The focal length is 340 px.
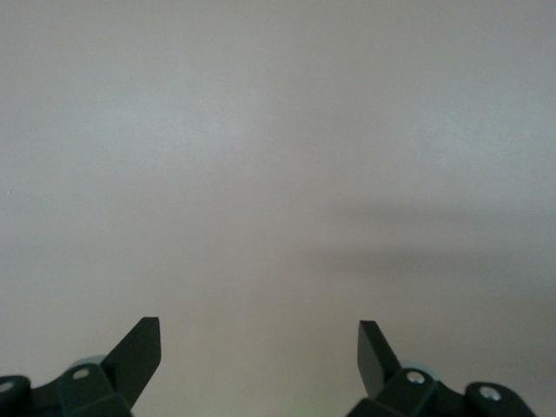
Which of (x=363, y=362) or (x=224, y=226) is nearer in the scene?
(x=363, y=362)

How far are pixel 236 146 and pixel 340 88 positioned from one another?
0.202 meters

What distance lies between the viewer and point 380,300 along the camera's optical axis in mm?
616

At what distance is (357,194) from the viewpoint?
0.591 m

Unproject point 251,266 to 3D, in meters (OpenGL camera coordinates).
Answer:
(-0.053, -0.098, -0.610)

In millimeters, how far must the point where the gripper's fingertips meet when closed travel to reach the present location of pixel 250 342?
503

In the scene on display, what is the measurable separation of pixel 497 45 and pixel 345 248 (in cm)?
42.4

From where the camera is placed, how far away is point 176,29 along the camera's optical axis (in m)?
0.557

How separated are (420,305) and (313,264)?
21.4 cm

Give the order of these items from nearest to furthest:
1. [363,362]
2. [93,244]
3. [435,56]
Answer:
[363,362] → [435,56] → [93,244]

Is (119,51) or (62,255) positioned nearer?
(119,51)

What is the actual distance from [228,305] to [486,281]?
475 millimetres

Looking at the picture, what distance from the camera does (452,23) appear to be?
0.551 m

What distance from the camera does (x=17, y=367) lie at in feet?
2.107

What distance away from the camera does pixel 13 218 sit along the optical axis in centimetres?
60.4

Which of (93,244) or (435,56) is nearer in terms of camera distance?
(435,56)

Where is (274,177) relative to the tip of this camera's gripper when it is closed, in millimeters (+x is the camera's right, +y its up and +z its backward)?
(0, 123, -424)

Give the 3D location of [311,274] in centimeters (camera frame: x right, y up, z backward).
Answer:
(5.6, -11.4, -61.1)

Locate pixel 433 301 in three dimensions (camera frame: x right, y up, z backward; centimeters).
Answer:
(28.0, -16.3, -61.5)

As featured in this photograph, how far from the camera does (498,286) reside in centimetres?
60.9

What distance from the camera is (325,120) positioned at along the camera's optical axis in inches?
22.62

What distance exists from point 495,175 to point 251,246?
1.465 feet

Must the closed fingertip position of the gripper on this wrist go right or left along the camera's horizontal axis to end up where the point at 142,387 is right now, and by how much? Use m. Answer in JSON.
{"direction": "left", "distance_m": 0.044}

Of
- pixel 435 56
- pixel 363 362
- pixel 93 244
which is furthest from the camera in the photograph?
pixel 93 244

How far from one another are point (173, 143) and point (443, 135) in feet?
1.530

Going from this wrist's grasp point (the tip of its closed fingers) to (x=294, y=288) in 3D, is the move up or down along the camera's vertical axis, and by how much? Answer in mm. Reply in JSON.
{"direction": "down", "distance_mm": 78}

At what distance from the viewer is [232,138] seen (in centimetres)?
58.1
